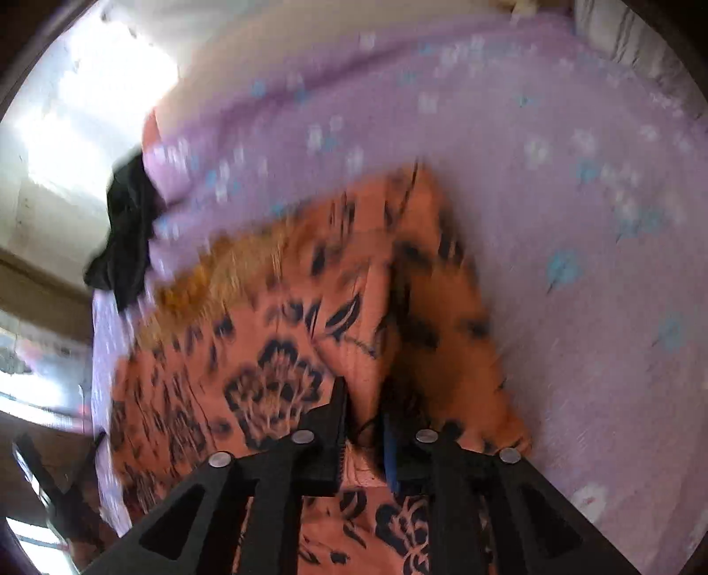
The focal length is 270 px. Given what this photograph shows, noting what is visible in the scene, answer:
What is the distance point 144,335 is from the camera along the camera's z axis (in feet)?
0.88

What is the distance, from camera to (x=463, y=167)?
15.4 cm

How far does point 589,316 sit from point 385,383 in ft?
0.35

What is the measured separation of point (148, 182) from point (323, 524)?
58.3cm

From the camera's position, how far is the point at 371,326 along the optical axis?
0.372ft

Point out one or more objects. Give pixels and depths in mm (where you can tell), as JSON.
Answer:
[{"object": "dark strip", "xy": [124, 230]}, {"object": "purple flowered sheet", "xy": [574, 247], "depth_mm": 110}, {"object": "orange floral garment", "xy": [309, 337], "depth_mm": 142}]

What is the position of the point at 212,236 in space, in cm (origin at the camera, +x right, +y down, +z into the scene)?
(-16.6, -8.5, 26.8)

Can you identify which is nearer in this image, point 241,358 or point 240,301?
point 241,358

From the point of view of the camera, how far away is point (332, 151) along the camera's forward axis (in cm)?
21.8

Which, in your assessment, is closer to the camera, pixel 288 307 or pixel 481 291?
pixel 481 291

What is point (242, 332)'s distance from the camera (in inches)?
6.63

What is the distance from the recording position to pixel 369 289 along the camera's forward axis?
12.3 centimetres

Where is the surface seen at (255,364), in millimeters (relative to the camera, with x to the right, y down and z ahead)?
(-65, 33, 159)

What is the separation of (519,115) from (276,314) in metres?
0.24

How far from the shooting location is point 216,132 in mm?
302

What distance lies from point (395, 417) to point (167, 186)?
1.684 ft

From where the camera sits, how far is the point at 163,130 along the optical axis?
0.28 meters

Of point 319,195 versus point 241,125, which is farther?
point 241,125
